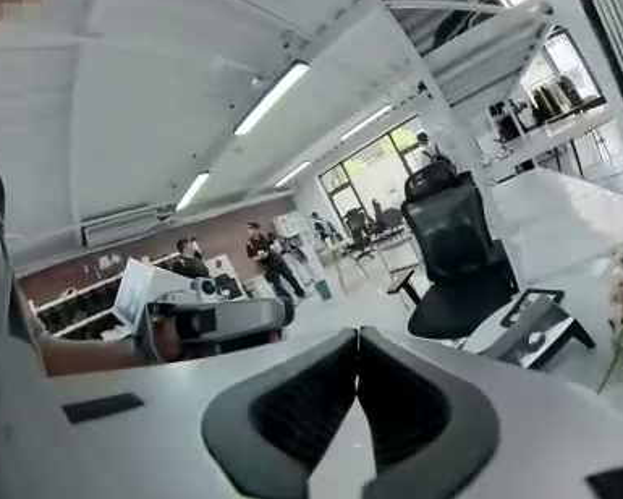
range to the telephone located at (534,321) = 0.36 m
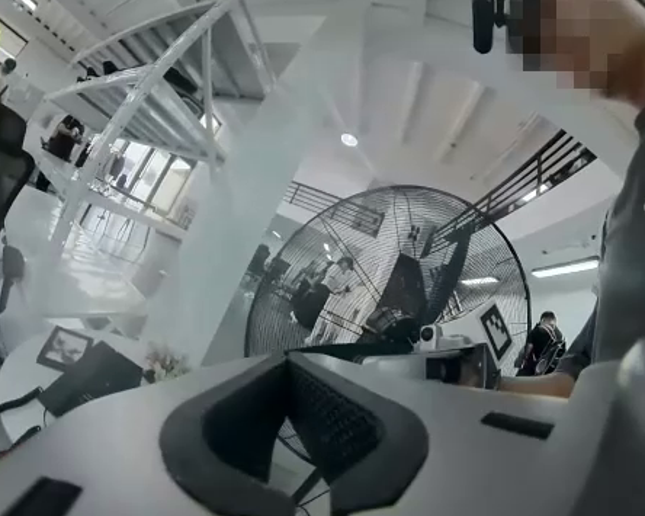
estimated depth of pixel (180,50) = 0.40 m
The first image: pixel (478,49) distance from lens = 0.60 m
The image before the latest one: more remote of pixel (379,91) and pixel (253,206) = Pixel (253,206)
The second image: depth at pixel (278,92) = 0.86 m
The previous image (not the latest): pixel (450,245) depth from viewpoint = 1.28 m
